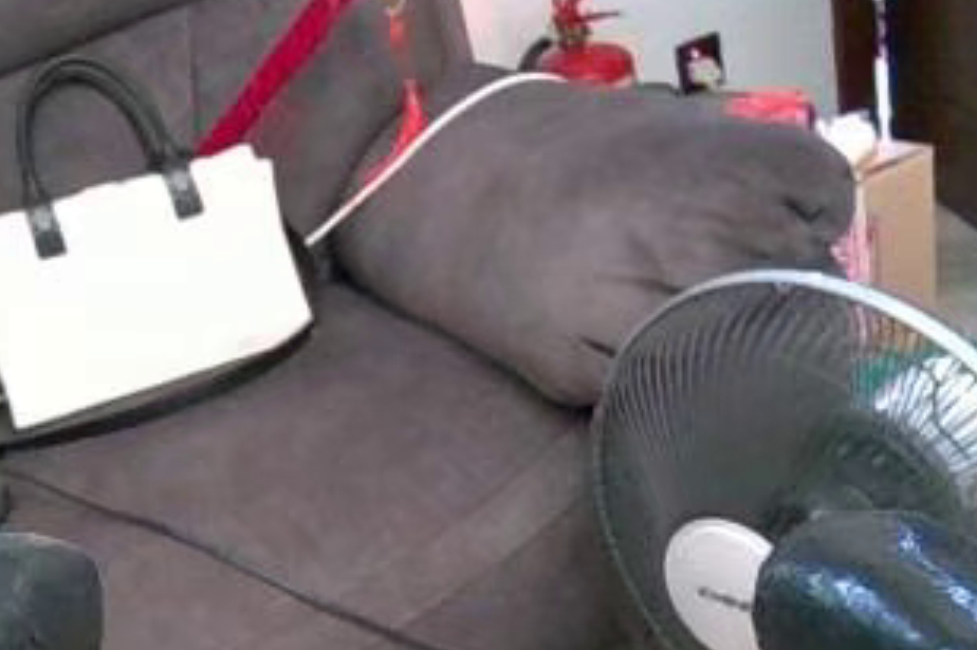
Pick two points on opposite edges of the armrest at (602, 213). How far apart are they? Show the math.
Actual span ≈ 31.3 cm
Endpoints: (422, 319), (759, 123)
Span in the image = √((759 − 422)² + (319 − 123)²) = 390 px
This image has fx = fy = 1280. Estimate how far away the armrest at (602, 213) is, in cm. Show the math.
Depth = focal length × actual span ÷ span in the image = 1280 × 31.3 ÷ 390 = 102.7 cm
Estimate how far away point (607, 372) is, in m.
0.87
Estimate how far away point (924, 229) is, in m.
1.26
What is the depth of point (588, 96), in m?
1.14
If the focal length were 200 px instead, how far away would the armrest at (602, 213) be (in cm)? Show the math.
Depth = focal length × actual span ÷ span in the image = 200 × 31.3 ÷ 390 = 16.1 cm
